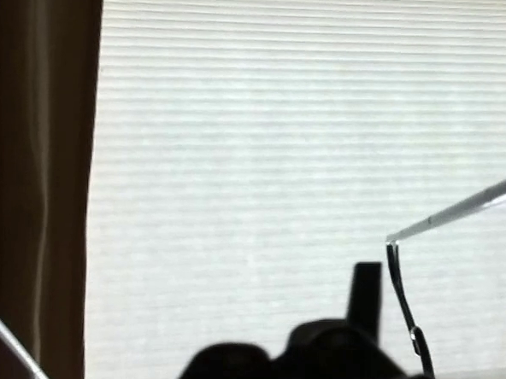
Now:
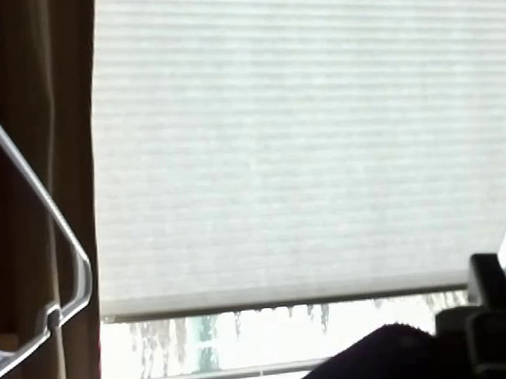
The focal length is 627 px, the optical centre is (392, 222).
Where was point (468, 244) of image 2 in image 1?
[476, 344]
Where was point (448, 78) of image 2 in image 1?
[451, 172]
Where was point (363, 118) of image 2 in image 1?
[365, 212]
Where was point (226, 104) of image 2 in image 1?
[226, 200]
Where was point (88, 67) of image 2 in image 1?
[86, 165]
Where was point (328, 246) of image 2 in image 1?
hidden
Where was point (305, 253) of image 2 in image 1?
hidden
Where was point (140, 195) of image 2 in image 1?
[133, 295]
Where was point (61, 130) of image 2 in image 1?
[55, 229]
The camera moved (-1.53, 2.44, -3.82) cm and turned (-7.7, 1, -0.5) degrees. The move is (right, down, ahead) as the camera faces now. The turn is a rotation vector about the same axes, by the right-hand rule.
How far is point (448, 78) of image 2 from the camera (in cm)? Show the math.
Same point in image 1: (451, 172)
Lens distortion: small
Corrected for the turn = (451, 172) rotated by (7.7, -1, 0.5) degrees = (442, 86)
Disparity in y = 86 - 78 = 8 px, too small to triangulate
Estimated depth ≈ 127.2 cm
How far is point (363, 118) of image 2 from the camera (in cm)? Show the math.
Same point in image 1: (365, 212)
Lens distortion: small
Corrected for the turn = (365, 212) rotated by (7.7, -1, 0.5) degrees = (354, 127)
Disparity in x = 354 - 363 = -9 px, too small to triangulate
Estimated depth ≈ 121.6 cm
